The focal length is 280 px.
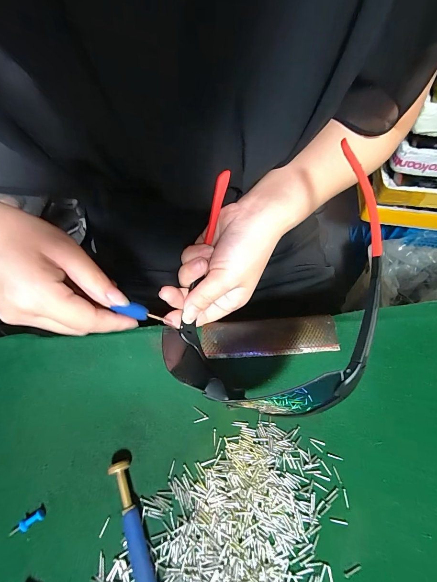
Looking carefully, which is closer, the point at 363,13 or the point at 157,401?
the point at 363,13

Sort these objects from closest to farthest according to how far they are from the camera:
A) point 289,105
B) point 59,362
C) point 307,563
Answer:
point 307,563 < point 289,105 < point 59,362

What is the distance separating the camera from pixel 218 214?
0.798 ft

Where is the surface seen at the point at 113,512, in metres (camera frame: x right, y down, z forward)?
(-0.073, 0.159, 0.187)

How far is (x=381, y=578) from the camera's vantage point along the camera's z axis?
159mm

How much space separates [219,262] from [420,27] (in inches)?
7.85

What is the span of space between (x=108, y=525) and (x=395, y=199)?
790 mm

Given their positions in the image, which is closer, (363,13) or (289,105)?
(363,13)

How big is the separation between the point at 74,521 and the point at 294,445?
6.47 inches

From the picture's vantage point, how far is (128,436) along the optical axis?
0.694 feet

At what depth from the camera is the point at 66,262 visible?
0.635ft

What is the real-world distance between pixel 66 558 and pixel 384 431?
0.244 m

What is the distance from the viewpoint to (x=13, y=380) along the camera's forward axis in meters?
0.237

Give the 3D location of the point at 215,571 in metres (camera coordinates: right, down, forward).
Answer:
(-0.002, 0.186, 0.165)

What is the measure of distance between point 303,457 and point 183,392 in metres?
0.107

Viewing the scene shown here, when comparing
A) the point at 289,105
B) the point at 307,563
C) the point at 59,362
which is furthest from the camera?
the point at 59,362

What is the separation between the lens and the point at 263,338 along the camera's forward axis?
0.786 ft

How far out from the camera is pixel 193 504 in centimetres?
18.5

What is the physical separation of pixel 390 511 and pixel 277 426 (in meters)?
0.099

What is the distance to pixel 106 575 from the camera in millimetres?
169

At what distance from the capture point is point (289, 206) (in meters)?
0.233

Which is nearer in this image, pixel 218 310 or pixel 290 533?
pixel 290 533

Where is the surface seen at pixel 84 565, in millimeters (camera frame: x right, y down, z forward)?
(-88, 184, 174)
